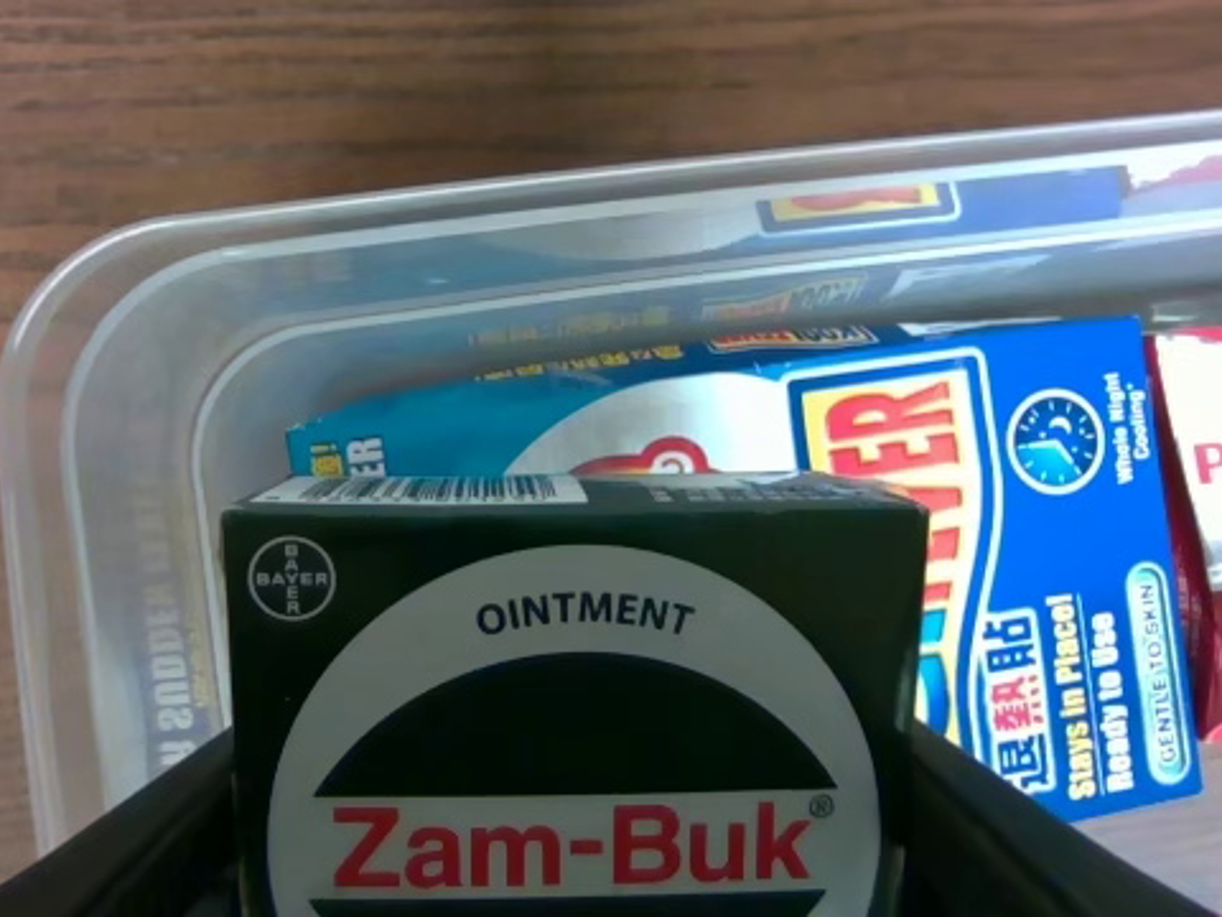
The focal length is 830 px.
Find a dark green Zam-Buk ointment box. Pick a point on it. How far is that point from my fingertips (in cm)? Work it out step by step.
Where the fingertips would meet: pixel (545, 752), depth ~ 9.5 cm
Dark green Zam-Buk ointment box: pixel (574, 689), depth ~ 7.2 cm
Ahead = object depth - fingertip depth = 7.2 - 9.5 = -2.3 cm
Right of the fingertips ~ 0.3 cm
Down from the fingertips ~ -1.4 cm
Straight-line distance = sqrt(ahead**2 + right**2 + down**2) = sqrt((-2.3)**2 + 0.3**2 + (-1.4)**2) = 2.7 cm
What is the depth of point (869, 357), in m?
0.16
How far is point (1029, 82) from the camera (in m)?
0.20
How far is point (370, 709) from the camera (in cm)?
7.1
